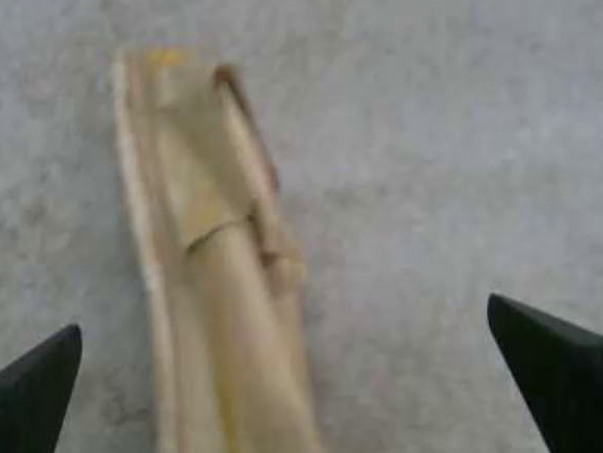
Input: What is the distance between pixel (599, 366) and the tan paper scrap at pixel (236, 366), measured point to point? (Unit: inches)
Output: My estimate is 3.7 in.
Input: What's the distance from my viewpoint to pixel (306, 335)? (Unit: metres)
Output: Roughly 0.204 m.
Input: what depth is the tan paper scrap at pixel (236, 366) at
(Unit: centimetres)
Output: 15.5 cm or so.
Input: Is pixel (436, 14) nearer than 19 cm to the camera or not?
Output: no
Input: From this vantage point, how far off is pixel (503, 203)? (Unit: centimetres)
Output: It's about 25.9 cm away.
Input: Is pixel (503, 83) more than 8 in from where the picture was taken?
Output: yes
